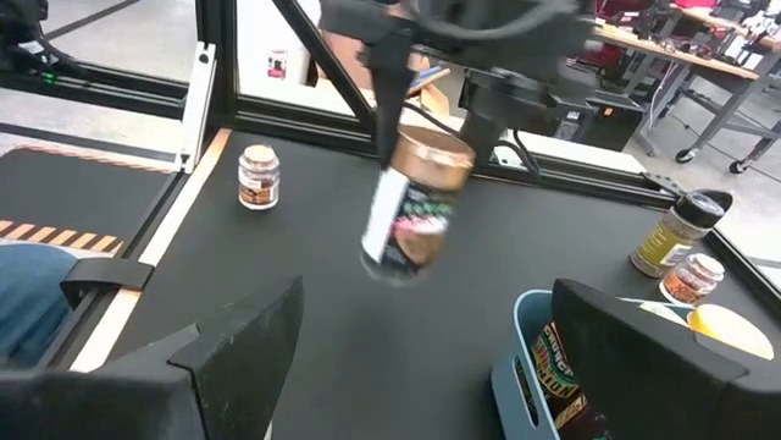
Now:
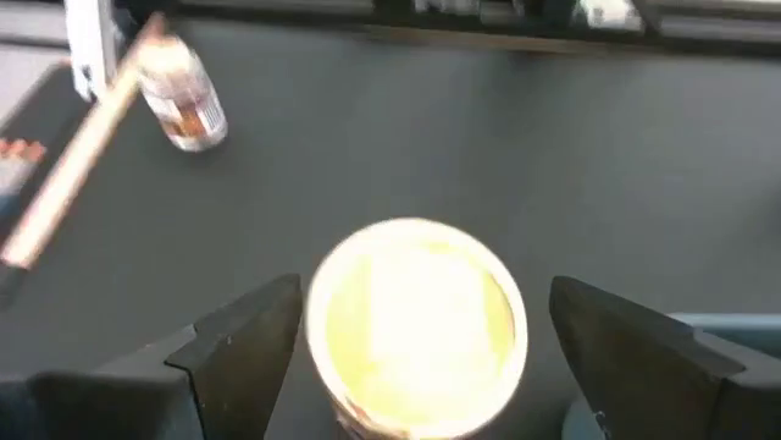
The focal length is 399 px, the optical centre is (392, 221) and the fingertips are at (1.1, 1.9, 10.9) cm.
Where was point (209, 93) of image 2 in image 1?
[277, 177]
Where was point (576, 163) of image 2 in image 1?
[495, 238]
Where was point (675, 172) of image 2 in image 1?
[553, 249]
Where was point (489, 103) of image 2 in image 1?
[442, 201]
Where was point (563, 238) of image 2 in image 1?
[488, 274]
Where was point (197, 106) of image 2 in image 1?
[271, 186]
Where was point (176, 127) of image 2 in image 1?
[253, 194]
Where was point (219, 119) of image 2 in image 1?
[276, 193]
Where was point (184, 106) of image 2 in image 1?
[264, 183]
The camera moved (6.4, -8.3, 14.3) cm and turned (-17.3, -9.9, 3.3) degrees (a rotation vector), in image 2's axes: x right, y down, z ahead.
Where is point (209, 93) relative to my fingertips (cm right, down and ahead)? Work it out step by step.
In image 1: (277, 177)
Lens distortion: small
With the camera's turn undone = (277, 177) rotated by (17.3, 9.9, -3.3) degrees = (337, 56)
Shift in x = 337 - 209 = 128 px
Pixels from centre = 337 - 392 = -55 px
Depth = (focal length × move right - pixels from centre × move ahead) / shift = (399 × 6.4 - (-55) × 14.3) / 128 = (2553.6 - (-786.5)) / 128 = 3340.1 / 128 = 26.1 cm
Right of the camera = (x - centre x) × depth / focal length = (209 - 392) × 26.1 / 399 = -12.0 cm
Down from the camera = (y - centre y) × depth / focal length = (93 - 221) × 26.1 / 399 = -8.4 cm
Offset = (right, down, depth) - fingertips = (-12.0, -8.4, 26.1) - (1.1, 1.9, 10.9) = (-13.1, -10.3, 15.2) cm
Between the fingers? no
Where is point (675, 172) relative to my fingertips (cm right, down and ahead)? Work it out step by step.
In image 1: (553, 249)
Lens distortion: small
With the camera's turn undone = (553, 249) rotated by (17.3, 9.9, -3.3) degrees = (645, 111)
Shift in y = 111 - 172 = -61 px
Pixels from centre = 111 - 221 = -110 px
Depth = (focal length × move down - pixels from centre × move ahead) / shift = (399 × (-8.3) - (-110) × 14.3) / (-61) = (-3311.7 - (-1573)) / (-61) = -1738.7 / (-61) = 28.5 cm
Right of the camera ≈ 20.5 cm
Down from the camera ≈ -3.5 cm
Offset = (right, down, depth) - fingertips = (20.5, -3.5, 28.5) - (1.1, 1.9, 10.9) = (19.4, -5.4, 17.6) cm
Between the fingers? no
